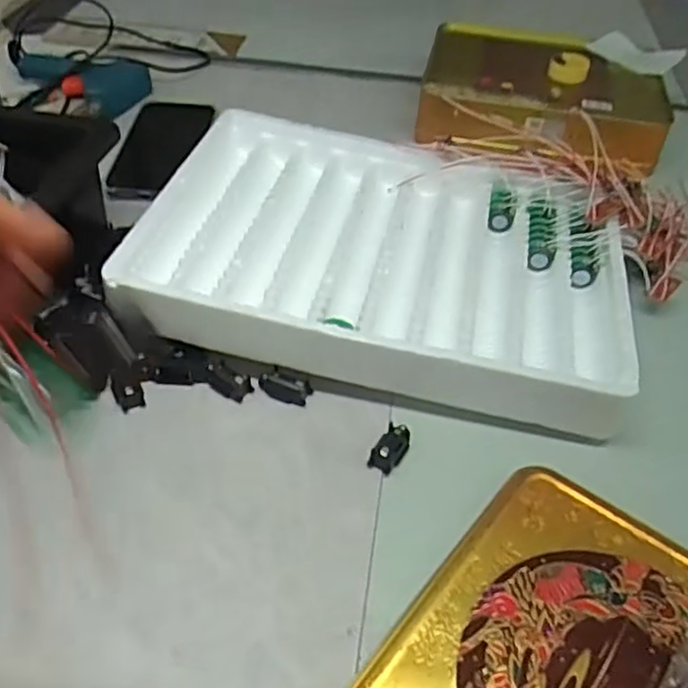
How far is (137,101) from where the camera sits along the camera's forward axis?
2.305 ft

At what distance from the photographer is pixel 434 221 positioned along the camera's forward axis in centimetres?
54.0

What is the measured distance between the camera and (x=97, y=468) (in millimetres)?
405

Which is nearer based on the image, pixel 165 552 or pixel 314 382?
pixel 165 552

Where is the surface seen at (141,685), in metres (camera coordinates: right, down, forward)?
(-0.095, 0.161, 0.322)

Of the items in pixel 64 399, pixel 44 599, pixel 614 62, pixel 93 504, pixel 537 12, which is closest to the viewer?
pixel 44 599

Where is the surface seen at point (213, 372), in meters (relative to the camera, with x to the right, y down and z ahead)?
(-0.086, 0.019, 0.454)

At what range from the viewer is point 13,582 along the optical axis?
0.351 meters

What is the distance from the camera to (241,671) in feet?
1.076

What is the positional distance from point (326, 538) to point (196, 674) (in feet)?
0.313

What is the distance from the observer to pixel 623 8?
961 millimetres

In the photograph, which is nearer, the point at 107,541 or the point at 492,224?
the point at 107,541

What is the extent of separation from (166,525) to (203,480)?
34mm

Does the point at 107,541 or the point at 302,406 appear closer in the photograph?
the point at 107,541

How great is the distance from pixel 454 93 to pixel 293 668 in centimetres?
52.0

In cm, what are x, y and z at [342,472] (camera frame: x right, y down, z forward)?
(-0.1, 7.7, 41.2)

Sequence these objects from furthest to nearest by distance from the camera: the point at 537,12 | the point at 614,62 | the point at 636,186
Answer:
the point at 537,12 → the point at 614,62 → the point at 636,186

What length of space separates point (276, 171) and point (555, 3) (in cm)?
71.1

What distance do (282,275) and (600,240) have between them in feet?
0.799

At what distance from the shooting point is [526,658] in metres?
0.326

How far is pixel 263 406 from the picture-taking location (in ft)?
1.462

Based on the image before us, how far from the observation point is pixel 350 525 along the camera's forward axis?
1.270 feet

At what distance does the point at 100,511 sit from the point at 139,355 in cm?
11.1
